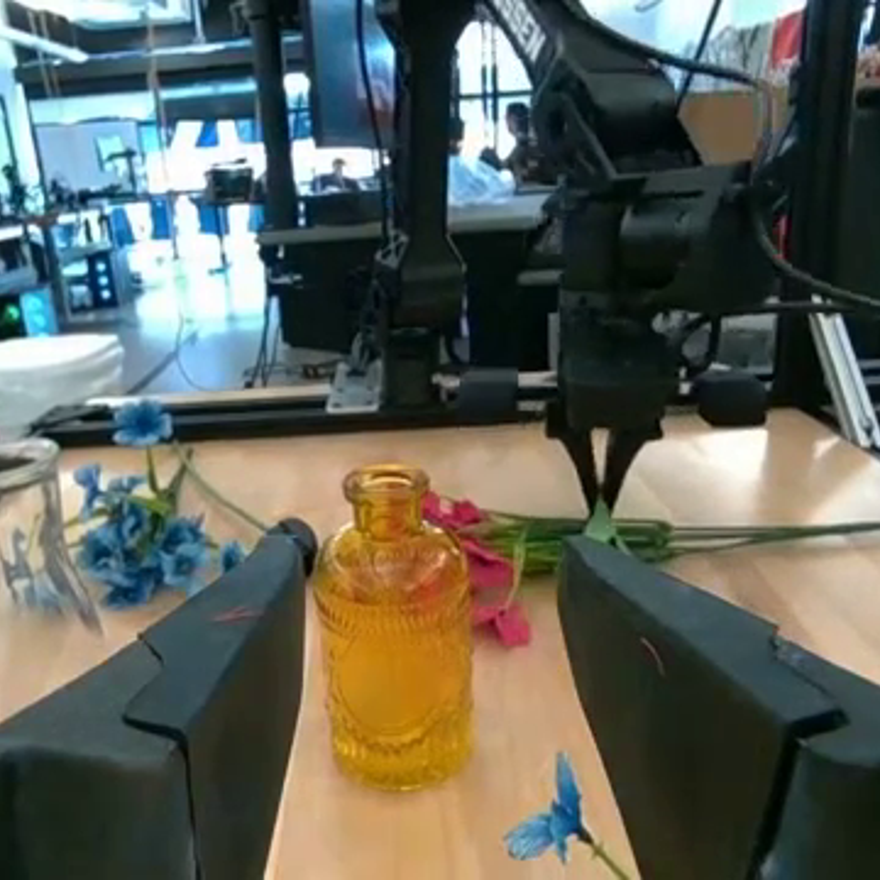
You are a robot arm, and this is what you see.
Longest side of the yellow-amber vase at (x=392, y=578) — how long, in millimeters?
134 millimeters.
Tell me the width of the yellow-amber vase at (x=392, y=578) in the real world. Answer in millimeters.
61 millimeters.
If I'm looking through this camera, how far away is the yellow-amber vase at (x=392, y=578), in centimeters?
30.8 centimeters.
